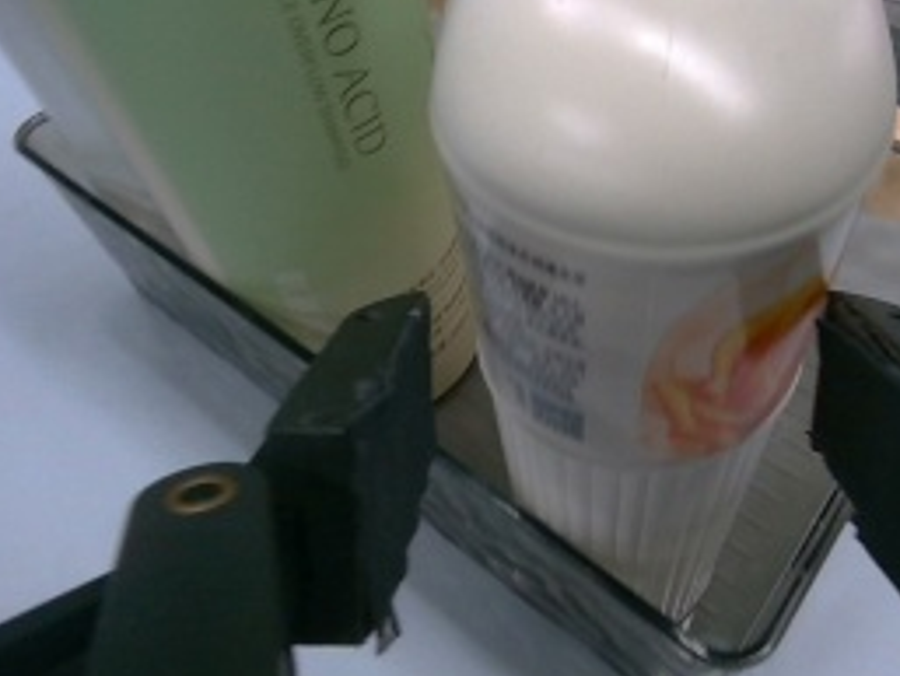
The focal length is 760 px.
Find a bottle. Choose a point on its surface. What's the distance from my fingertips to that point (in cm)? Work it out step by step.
Where the fingertips would meet: at (619, 348), depth ≈ 11.2 cm
Bottle: at (667, 85), depth ≈ 8.0 cm
Ahead = object depth - fingertip depth = 8.0 - 11.2 = -3.2 cm
Right of the fingertips ≈ 0.3 cm
Down from the fingertips ≈ -2.9 cm
Straight-line distance = sqrt(ahead^2 + right^2 + down^2) = sqrt((-3.2)^2 + 0.3^2 + (-2.9)^2) = 4.3 cm
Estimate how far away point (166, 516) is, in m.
0.06
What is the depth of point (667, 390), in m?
0.11
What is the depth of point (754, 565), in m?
0.22
